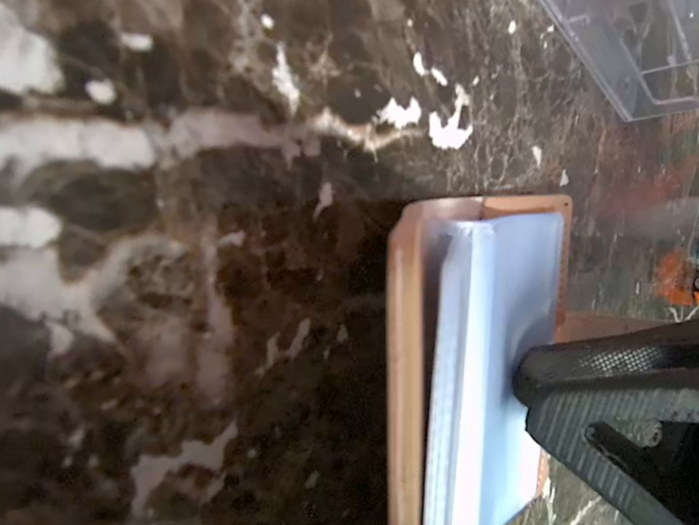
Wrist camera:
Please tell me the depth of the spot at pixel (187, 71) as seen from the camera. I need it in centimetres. 9.0 cm
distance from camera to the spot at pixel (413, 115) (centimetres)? 13.4 cm
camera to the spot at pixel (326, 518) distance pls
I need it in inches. 4.9 in
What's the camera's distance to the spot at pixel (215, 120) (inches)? 3.7 in
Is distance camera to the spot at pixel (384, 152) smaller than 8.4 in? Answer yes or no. yes
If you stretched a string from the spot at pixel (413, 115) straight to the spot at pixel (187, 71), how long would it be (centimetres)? 5.8 cm
